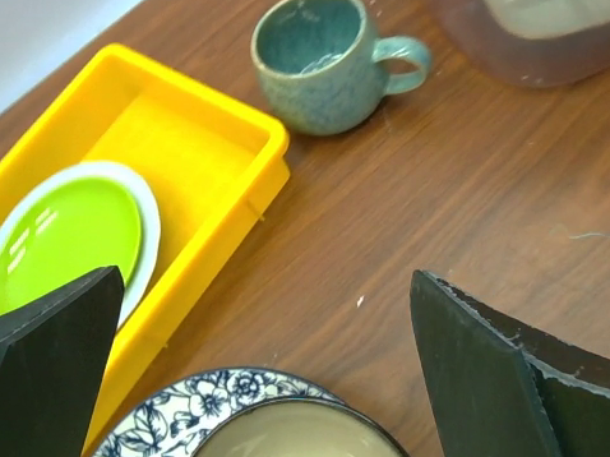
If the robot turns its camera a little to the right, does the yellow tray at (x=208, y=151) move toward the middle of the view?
No.

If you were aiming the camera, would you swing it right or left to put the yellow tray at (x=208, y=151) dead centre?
Left.

